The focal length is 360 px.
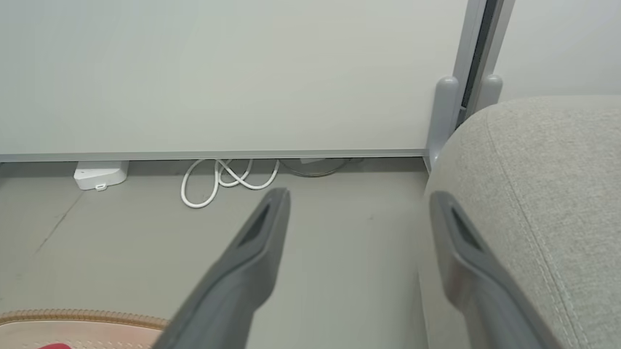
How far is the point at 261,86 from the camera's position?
0.642 metres

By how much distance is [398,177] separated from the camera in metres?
0.773

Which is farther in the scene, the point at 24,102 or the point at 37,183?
the point at 37,183

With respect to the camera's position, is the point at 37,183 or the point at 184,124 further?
the point at 37,183

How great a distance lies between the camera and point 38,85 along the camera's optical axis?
674 millimetres

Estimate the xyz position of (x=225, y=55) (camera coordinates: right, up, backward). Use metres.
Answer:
(-0.138, 0.195, -0.611)

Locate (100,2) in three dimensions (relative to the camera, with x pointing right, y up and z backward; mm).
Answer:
(-309, 255, -569)

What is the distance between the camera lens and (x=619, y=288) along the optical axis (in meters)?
0.173

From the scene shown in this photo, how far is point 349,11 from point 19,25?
51.4 cm

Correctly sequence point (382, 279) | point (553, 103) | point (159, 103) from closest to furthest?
point (553, 103), point (382, 279), point (159, 103)

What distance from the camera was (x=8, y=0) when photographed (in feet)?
1.891

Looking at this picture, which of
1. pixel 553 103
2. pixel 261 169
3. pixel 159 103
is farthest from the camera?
pixel 261 169

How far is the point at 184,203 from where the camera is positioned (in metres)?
0.755

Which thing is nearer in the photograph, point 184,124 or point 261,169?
point 184,124

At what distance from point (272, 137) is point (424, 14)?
13.95 inches

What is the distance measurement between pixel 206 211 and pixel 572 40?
73.9 cm

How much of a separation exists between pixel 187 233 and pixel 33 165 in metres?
0.463

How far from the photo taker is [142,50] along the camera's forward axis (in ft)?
2.022

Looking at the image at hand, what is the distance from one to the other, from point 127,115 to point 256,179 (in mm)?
264

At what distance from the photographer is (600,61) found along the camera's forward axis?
0.558 meters

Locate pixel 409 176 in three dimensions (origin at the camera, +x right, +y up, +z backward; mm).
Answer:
(219, -3, -775)

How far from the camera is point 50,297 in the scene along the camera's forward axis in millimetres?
615

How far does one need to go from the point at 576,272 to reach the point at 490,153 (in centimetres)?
13.9
